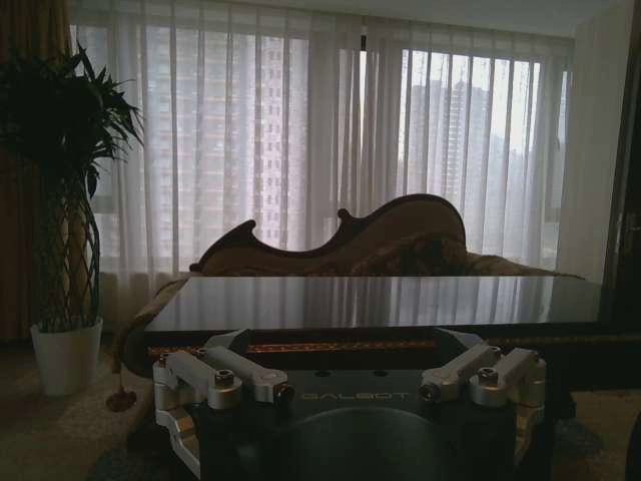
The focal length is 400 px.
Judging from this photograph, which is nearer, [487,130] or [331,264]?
[331,264]

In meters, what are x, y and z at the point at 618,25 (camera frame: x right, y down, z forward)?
(1.747, -1.291, 2.302)

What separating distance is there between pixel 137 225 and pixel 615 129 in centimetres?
310.6

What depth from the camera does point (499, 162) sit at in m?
3.154

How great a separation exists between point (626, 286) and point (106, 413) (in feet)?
9.357

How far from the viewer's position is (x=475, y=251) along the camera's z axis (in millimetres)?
3156

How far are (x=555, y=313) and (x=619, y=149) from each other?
2.066 m

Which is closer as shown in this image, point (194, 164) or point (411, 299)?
point (411, 299)

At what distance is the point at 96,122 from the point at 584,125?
2.892 metres

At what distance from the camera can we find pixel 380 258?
220.3 centimetres

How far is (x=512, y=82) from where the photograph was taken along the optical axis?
10.189 ft

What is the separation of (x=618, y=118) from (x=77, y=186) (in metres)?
3.023

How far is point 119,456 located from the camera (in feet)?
5.102

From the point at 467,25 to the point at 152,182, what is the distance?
246.7 cm

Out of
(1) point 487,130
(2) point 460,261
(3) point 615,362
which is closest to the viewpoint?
(3) point 615,362

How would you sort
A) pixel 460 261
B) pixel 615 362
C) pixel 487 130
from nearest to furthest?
pixel 615 362 → pixel 460 261 → pixel 487 130

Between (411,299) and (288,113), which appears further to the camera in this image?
(288,113)

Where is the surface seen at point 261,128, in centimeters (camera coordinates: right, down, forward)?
(-42.1, -82.8, 280.3)

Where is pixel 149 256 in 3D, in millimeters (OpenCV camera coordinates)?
(-1199, 74, 2755)

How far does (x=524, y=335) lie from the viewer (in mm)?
724

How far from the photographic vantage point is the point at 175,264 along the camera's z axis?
2797 millimetres

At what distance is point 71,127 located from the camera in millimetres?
1901

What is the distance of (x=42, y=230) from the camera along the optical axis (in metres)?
1.973
